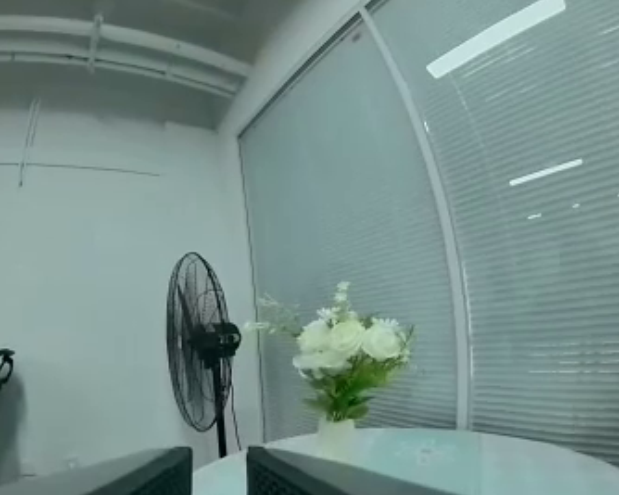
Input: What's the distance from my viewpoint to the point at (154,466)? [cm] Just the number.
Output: 6
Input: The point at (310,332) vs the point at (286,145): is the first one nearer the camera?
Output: Yes.
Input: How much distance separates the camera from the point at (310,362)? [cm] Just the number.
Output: 34
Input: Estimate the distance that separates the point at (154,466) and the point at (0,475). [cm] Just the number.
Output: 183
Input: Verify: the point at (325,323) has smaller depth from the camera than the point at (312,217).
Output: Yes.
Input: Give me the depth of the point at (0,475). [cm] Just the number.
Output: 52
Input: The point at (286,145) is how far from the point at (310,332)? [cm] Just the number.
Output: 135
